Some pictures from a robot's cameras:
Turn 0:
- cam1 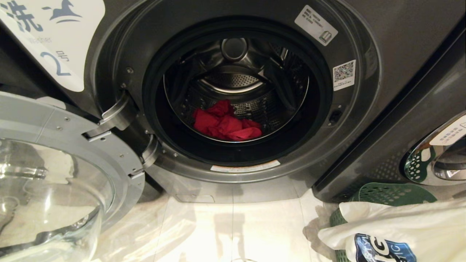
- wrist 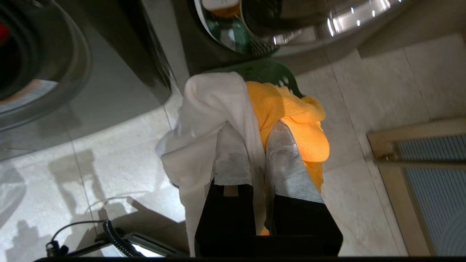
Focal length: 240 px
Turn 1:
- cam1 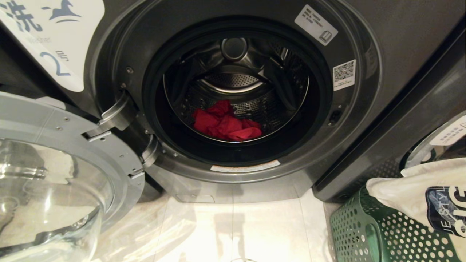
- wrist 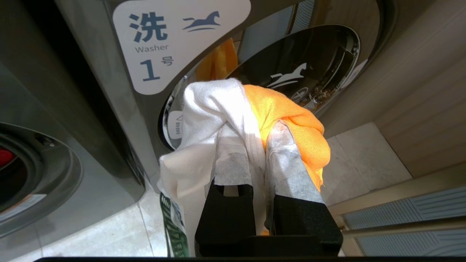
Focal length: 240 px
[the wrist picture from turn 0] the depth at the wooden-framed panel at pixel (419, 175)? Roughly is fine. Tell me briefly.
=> About 75 cm.
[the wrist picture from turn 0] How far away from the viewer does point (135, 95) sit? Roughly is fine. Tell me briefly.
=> 65 cm or so.
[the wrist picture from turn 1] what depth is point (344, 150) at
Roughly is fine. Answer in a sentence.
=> Point (344, 150) sits about 120 cm away.
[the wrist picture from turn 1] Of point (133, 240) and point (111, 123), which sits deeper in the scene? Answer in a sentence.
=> Point (133, 240) is the more distant one.
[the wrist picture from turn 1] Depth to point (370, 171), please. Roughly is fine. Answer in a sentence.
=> Its depth is about 117 cm.
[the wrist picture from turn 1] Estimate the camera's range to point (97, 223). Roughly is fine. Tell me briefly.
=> Roughly 86 cm from the viewpoint.
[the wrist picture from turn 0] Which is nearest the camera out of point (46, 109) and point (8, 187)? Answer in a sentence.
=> Point (46, 109) is the nearer one.
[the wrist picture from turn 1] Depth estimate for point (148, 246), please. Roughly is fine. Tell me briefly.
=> Depth: 87 cm.
